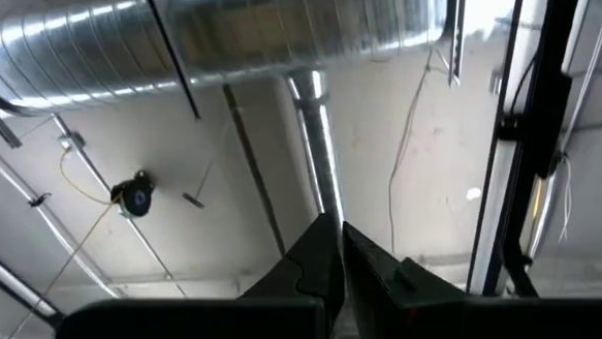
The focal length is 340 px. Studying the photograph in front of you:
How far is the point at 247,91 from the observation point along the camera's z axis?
2439 mm

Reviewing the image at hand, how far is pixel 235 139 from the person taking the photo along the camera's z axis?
269.7cm

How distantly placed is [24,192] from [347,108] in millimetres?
3175

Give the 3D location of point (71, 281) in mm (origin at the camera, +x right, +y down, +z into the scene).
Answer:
(-2792, 1365, 4060)

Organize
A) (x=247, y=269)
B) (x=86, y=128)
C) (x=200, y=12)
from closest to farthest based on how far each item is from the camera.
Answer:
(x=200, y=12) < (x=86, y=128) < (x=247, y=269)

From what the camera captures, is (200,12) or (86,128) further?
(86,128)

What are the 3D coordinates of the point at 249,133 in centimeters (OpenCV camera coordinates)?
(-40.7, -28.1, 265.1)

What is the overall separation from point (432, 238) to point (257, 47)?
243.9 centimetres

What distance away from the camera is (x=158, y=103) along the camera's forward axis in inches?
101.11

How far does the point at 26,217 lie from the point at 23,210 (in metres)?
0.117

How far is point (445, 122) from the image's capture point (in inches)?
96.81

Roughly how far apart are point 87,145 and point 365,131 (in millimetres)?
2355

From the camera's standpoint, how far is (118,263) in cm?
378.9

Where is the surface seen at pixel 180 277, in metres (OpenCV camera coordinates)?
(-1.408, 1.259, 3.899)

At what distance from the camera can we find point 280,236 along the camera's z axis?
3.329 meters

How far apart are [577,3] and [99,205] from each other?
12.175ft

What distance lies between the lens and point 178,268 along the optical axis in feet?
12.483

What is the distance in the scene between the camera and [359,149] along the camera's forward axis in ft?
8.705

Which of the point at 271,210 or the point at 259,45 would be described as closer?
the point at 259,45

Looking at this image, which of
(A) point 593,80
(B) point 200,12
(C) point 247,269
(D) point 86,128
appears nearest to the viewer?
(B) point 200,12

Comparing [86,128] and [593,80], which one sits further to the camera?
[86,128]

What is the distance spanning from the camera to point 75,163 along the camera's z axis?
9.837 ft

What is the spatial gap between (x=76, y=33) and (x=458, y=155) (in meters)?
2.623
